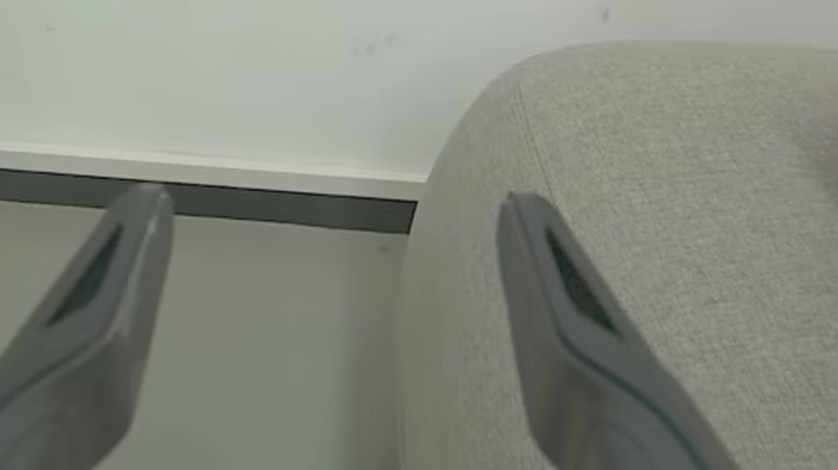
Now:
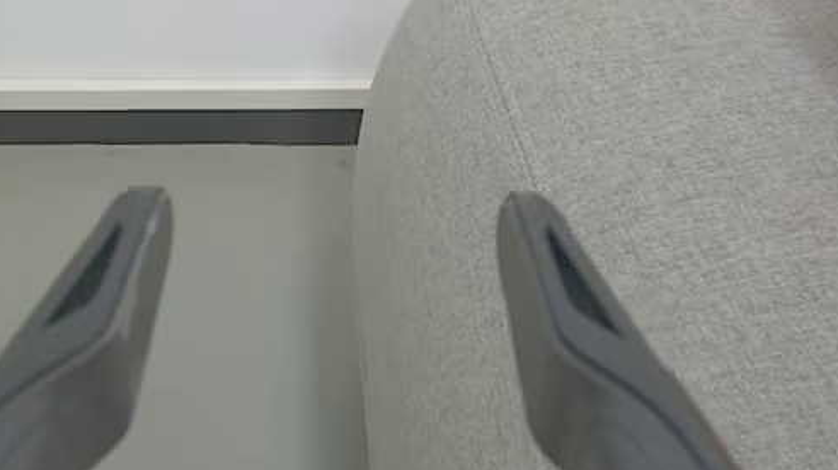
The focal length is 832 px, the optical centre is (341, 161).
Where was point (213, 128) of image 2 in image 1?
[267, 207]
